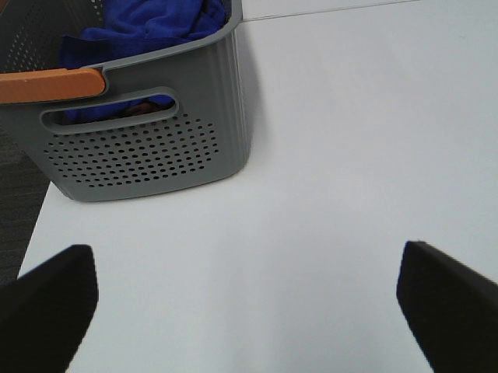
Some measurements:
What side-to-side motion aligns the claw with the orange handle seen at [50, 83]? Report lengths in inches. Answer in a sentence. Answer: To line the gripper up with the orange handle seen at [50, 83], it needs to move 6.0 inches to the left.
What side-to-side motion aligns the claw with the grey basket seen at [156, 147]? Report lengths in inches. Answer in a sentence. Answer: To line the gripper up with the grey basket seen at [156, 147], it needs to move 3.5 inches to the left.
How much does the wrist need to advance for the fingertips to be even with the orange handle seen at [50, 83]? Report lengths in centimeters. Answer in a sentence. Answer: The remaining forward travel before the fingers are even with the orange handle seen at [50, 83] is 20.9 centimeters.
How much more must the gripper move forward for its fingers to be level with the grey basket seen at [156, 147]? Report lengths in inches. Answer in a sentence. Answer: The along-axis distance from the fingertips to the grey basket seen at [156, 147] works out to 10.6 inches.
